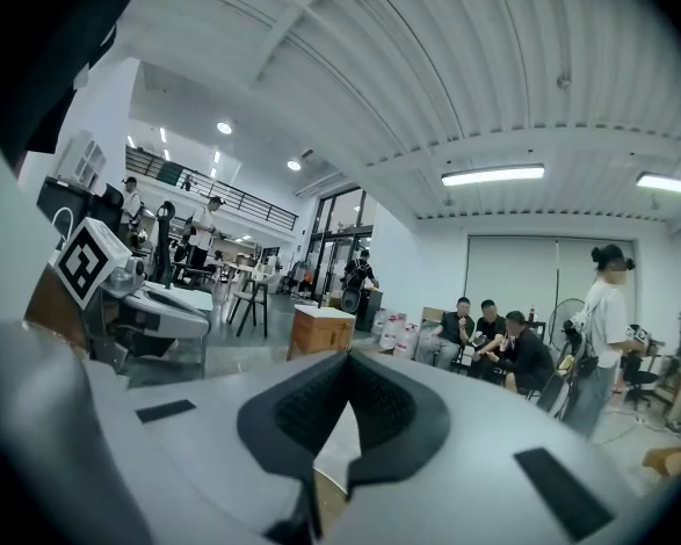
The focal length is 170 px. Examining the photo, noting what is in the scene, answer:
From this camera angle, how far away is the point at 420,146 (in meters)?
1.696

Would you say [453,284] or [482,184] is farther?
[453,284]

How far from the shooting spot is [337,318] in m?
1.812

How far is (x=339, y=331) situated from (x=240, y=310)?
1896mm

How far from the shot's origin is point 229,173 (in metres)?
6.389

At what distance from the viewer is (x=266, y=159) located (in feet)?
20.091

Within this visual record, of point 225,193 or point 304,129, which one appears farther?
point 225,193

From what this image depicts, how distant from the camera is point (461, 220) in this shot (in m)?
2.927

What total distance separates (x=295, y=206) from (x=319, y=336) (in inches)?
294.63

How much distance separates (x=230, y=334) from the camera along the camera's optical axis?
66.74 inches

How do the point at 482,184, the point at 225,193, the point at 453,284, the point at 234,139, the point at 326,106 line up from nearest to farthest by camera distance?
1. the point at 326,106
2. the point at 482,184
3. the point at 453,284
4. the point at 234,139
5. the point at 225,193

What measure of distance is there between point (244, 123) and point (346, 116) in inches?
207.52

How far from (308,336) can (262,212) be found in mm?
6863

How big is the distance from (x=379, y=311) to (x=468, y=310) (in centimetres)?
169.9

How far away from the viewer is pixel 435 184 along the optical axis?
2.299m

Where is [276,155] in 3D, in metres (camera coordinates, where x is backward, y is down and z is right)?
(-5.869, -4.514, -2.547)

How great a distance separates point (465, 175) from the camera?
4.889ft

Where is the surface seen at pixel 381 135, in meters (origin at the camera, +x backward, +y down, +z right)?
(-1.693, -1.620, 0.460)

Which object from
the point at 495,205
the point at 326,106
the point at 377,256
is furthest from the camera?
the point at 377,256

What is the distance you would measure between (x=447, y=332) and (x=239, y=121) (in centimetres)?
774.4

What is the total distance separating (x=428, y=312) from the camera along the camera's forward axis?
3.093 meters

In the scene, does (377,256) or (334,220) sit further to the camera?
(334,220)

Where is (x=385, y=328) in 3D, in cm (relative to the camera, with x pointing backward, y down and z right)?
(-282.7, 95.6, 75.6)
